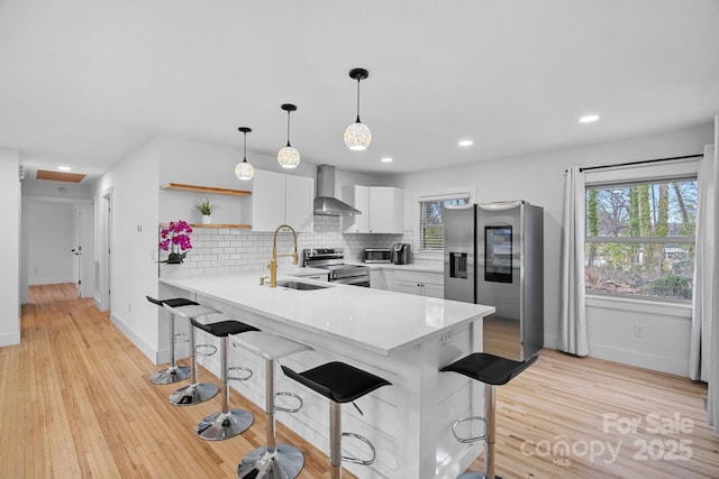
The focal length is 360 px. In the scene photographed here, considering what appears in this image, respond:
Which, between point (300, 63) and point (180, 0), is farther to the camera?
point (300, 63)

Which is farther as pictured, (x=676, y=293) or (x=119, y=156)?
(x=119, y=156)

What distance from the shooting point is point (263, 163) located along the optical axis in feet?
14.5

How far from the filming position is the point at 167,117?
10.1 feet

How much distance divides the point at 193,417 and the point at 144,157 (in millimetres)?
2910

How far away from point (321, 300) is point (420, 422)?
3.41 ft

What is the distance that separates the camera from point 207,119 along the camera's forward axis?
3.13 m

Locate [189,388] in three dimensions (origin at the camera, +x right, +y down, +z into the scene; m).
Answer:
(-1.39, 1.22, 2.90)

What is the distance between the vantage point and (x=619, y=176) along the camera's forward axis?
146 inches

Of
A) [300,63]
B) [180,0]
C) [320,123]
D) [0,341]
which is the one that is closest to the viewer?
[180,0]

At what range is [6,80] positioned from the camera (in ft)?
7.75

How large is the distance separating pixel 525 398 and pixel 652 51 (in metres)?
2.54

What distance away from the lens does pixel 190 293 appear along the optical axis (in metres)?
3.53

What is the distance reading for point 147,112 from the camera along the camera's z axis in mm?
2977

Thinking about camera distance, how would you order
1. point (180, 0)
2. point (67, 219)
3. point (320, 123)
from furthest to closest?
point (67, 219)
point (320, 123)
point (180, 0)

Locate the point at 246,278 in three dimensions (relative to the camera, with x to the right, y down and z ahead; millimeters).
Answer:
(-1141, 397, 3592)

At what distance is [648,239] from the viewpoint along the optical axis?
11.9ft

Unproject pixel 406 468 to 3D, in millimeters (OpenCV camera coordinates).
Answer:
(226, 1111, 1724)

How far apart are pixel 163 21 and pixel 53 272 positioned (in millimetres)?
10095

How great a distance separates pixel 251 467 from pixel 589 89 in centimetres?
325

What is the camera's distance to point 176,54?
79.9 inches

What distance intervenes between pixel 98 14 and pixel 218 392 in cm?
269

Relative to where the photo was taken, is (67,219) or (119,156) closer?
(119,156)
